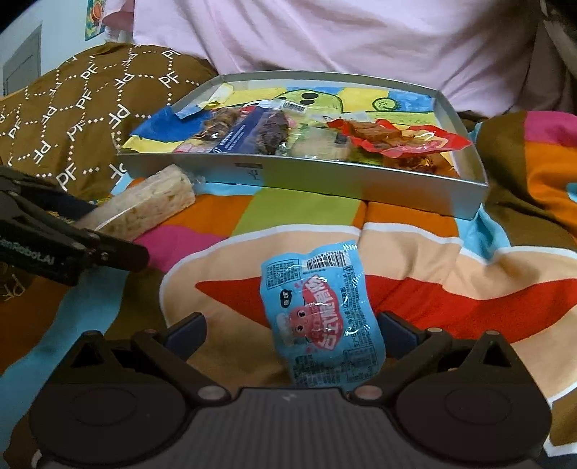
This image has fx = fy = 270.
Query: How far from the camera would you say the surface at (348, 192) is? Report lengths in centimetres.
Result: 19.6
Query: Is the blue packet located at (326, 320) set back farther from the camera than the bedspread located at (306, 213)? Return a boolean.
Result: false
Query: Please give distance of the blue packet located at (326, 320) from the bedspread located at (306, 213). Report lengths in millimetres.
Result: 84
